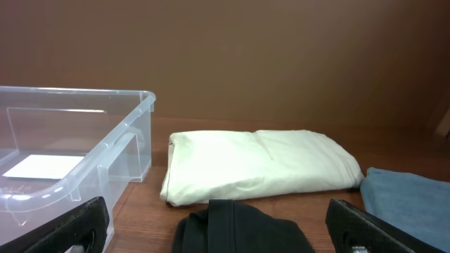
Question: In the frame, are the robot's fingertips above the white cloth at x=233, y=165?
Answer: No.

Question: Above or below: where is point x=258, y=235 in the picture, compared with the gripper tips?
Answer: In the picture, point x=258, y=235 is below the gripper tips.

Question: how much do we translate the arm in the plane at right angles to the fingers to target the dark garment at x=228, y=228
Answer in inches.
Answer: 0.2 inches to the right and 5.3 inches down to line up with the dark garment at x=228, y=228.

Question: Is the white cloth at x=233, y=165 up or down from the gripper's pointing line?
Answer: In the gripper frame, pointing straight at the white cloth at x=233, y=165 requires the gripper to move down.

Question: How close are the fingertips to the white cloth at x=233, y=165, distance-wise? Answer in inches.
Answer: That's about 11.0 inches.

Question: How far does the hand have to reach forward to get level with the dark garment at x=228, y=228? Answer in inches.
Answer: About 4.3 inches along the axis.

